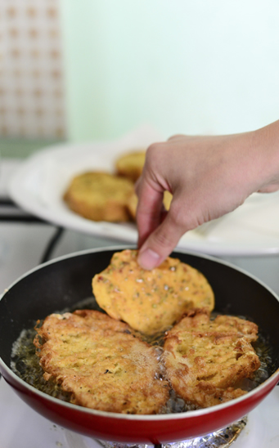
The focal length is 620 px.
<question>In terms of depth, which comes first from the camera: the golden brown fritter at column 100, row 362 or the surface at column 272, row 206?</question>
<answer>the golden brown fritter at column 100, row 362</answer>
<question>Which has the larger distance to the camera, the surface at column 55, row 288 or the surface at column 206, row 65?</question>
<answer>the surface at column 206, row 65</answer>
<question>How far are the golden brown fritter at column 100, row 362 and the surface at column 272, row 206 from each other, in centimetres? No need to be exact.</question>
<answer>34 centimeters</answer>
